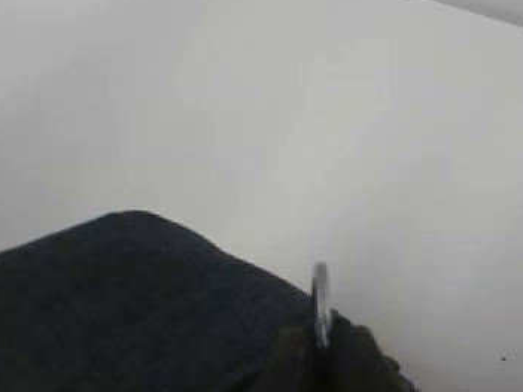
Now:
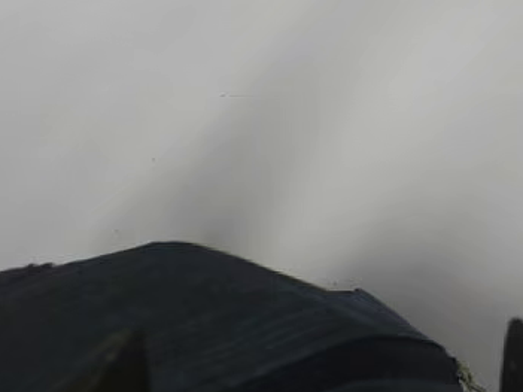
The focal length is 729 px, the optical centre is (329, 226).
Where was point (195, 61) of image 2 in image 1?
[76, 80]
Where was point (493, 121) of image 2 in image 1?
[394, 142]
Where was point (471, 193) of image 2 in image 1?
[378, 205]
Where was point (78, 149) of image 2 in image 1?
out of view
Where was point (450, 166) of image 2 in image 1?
[356, 181]
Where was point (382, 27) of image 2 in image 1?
[279, 58]
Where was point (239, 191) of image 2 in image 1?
[128, 206]
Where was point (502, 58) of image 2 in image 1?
[398, 89]
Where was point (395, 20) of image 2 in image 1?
[292, 52]
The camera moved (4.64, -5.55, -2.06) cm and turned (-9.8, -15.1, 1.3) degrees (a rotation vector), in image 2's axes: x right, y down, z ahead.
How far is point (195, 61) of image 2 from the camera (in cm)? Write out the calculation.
In image 1: (76, 80)
Lens distortion: small
Corrected for the turn = (76, 80) rotated by (9.8, 15.1, -1.3) degrees = (266, -40)
Parallax in y = -40 - 61 = -101 px
Pixels from centre = -40 - 226 = -266 px
Depth = (focal length · move down - pixels from centre · move ahead) / parallax = (729 · (-5.55) - (-266) · (-2.06)) / (-101) = (-4045.95 - 547.96) / (-101) = -4593.91 / (-101) = 45.5 cm
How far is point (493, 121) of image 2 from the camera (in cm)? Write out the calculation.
In image 1: (394, 142)
Lens distortion: small
Corrected for the turn = (394, 142) rotated by (9.8, 15.1, -1.3) degrees = (600, -2)
Parallax in y = -2 - 121 = -123 px
Pixels from centre = -2 - 226 = -228 px
Depth = (focal length · move down - pixels from centre · move ahead) / parallax = (729 · (-5.55) - (-228) · (-2.06)) / (-123) = (-4045.95 - 469.68) / (-123) = -4515.63 / (-123) = 36.7 cm
